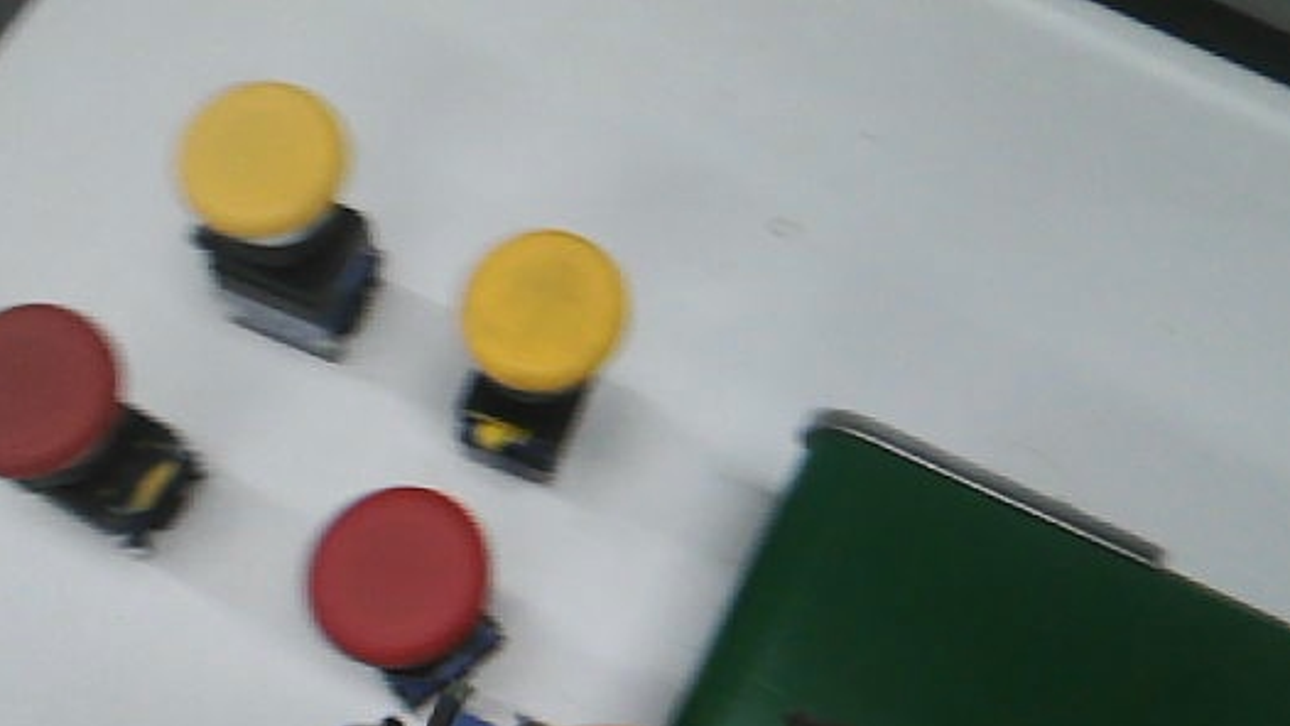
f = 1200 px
1. 70 mm wide hole, the yellow button at [263, 155] pass or not
yes
2. Between the red button at [28, 383] and the yellow button at [263, 155], what's the distance?
about 71 mm
